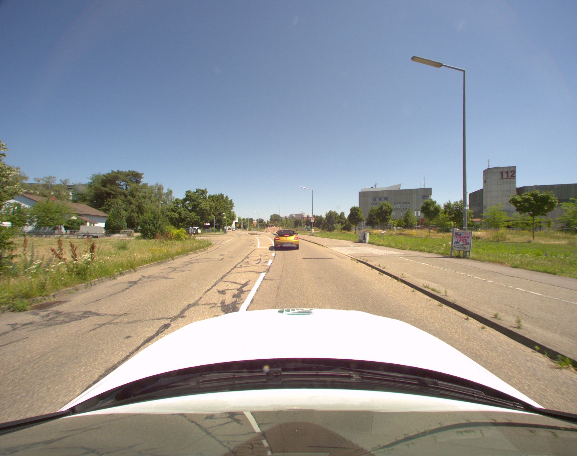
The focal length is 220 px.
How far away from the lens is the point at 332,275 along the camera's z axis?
6971mm

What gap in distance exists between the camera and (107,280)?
22.8 feet

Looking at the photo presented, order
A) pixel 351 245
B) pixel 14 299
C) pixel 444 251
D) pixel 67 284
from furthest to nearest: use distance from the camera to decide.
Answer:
pixel 351 245, pixel 444 251, pixel 67 284, pixel 14 299

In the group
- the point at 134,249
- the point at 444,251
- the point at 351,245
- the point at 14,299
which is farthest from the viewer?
the point at 351,245

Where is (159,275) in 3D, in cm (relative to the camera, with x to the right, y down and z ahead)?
(-482, 174, 781)

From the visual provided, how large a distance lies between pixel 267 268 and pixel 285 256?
3.51m

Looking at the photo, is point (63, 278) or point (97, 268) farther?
point (97, 268)

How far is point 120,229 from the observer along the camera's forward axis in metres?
39.7

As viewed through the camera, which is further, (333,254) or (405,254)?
(333,254)

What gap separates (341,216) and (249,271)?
7136cm

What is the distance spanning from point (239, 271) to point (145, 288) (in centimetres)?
285

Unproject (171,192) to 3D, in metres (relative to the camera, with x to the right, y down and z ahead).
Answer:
(-44.87, -12.66, 79.85)

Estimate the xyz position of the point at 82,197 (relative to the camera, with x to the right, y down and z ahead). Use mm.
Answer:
(-66772, -9149, 68567)

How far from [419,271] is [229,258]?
29.1ft

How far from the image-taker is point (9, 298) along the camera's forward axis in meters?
4.54

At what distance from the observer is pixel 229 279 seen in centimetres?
672

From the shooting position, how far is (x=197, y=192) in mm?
45965

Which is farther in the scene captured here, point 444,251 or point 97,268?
point 444,251

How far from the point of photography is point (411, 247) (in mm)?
13663

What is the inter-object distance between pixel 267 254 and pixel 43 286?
30.2 ft

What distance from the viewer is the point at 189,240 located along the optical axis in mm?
24542

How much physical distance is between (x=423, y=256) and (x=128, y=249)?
16036 mm

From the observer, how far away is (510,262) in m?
7.73
